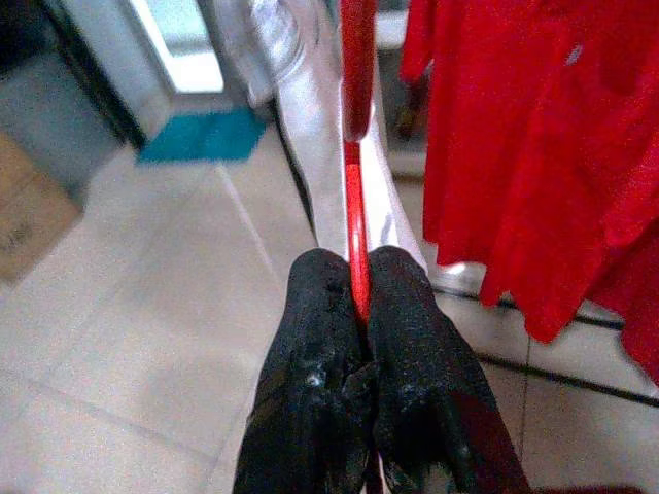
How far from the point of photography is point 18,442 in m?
0.900

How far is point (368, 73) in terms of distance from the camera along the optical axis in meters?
0.071

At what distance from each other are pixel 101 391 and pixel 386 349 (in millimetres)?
1091

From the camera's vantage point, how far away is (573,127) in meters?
0.424

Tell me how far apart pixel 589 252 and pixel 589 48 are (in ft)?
0.736

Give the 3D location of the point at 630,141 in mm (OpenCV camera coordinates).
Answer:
(263, -88, 374)

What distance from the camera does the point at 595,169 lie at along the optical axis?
0.420 metres

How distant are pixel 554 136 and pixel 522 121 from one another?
0.128 feet

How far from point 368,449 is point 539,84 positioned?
46.6 cm

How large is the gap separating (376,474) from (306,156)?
410mm

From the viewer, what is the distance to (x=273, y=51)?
0.388m

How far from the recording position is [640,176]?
377 mm

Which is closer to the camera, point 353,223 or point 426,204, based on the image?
point 353,223

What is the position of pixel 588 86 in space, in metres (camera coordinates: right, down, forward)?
(0.239, -0.145, 0.396)

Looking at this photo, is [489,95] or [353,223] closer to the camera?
[353,223]

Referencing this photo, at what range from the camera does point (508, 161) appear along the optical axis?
1.682 feet

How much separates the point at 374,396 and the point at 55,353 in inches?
48.52

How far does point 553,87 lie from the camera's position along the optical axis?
1.392 ft

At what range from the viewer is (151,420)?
889 millimetres

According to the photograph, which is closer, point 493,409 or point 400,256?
point 493,409

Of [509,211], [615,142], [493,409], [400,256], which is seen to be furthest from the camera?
[509,211]

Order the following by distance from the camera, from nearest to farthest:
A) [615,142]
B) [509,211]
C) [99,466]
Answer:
[615,142] → [509,211] → [99,466]

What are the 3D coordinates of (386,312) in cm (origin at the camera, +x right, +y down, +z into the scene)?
(0.9, 1.2, 7.1)
